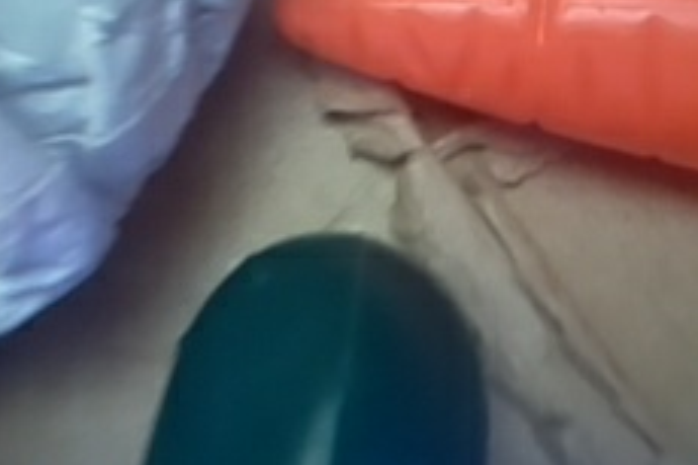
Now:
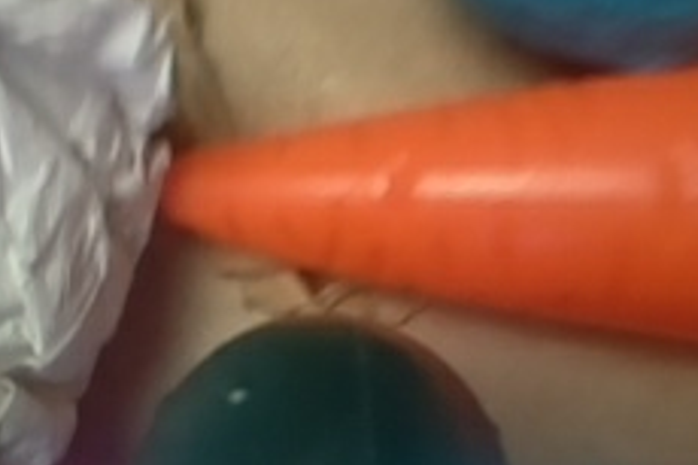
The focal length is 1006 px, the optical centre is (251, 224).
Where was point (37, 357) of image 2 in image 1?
[92, 136]
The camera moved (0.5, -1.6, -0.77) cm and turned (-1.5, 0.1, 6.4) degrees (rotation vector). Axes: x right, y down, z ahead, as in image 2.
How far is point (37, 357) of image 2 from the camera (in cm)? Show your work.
In image 1: (92, 136)
Lens distortion: small
With the camera's turn undone = (92, 136) rotated by (1.5, -0.1, -6.4) degrees = (80, 128)
Disparity in y = 128 - 357 = -229 px
Pixels from centre = 128 - 224 = -96 px
Depth = (focal length · move down - pixels from centre · move ahead) / disparity = (1006 · (-1.6) - (-96) · (-0.77)) / (-229) = (-1609.6 - 73.92) / (-229) = -1683.52 / (-229) = 7.4 cm
